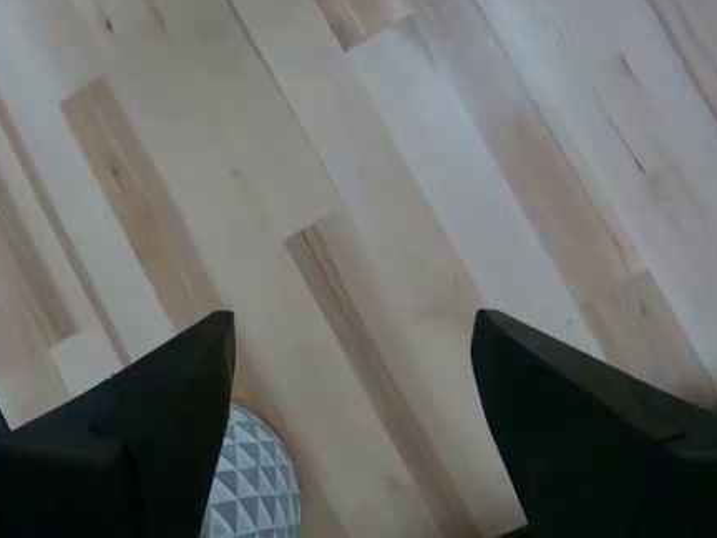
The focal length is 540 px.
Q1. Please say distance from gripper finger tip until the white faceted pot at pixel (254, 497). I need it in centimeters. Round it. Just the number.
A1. 19

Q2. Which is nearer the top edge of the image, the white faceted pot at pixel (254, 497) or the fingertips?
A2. the fingertips

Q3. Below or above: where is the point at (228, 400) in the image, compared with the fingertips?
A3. below

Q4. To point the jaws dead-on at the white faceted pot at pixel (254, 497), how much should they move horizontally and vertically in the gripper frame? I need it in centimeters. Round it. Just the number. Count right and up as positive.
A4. (-4, -15)

